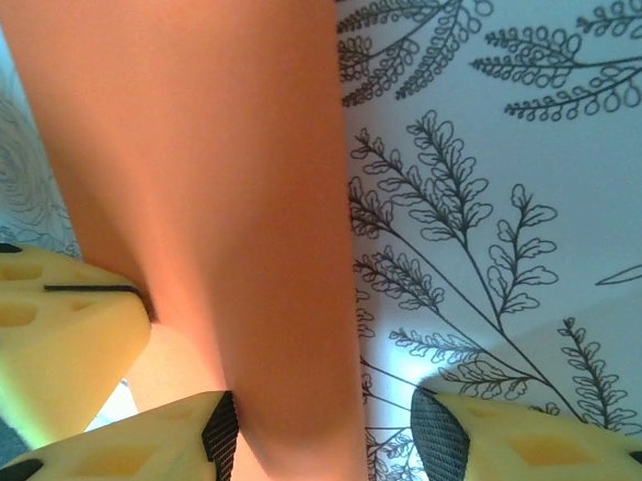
Prompt: What's the z-distance of the point at [632, 409] from the camera? (in inches) Return JSON.
Response: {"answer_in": 3}

Prompt: Estimate the real-world distance between the point at [482, 76] and the point at [68, 375]. (in inches) Return JSON.
Response: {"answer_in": 4}

Prompt: How far would I have to move to get from the point at [411, 430] to the point at [499, 376] in a straight line? (in inches) Return JSON.
Response: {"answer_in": 1}

Prompt: I need to know: is the point at [411, 430] over 1.6 inches from the camera? Return JSON.
Response: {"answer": true}

Prompt: Depth to the point at [68, 375], please. (in inches) Return JSON.
Response: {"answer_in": 4}

Prompt: Which of these is closer to the viewer: the point at [392, 332] or the point at [482, 76]? Return JSON.
Response: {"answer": "point at [482, 76]"}

Prompt: Is the point at [499, 376] more distant from the camera than 6.8 inches? Return JSON.
Response: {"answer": false}

Prompt: Please verify whether the lens is less than 4 inches from the point at [417, 287]. Return JSON.
Response: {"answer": true}

